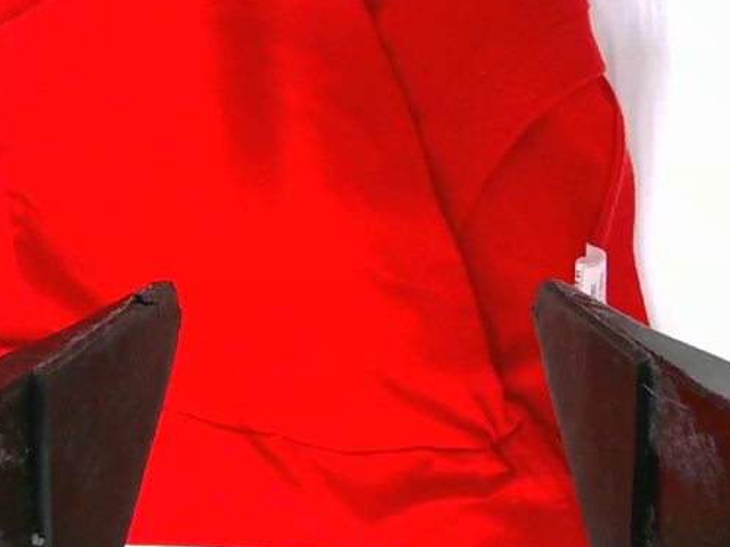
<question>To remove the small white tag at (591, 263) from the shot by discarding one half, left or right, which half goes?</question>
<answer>Right</answer>
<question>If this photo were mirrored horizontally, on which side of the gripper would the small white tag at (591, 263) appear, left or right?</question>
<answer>Left</answer>
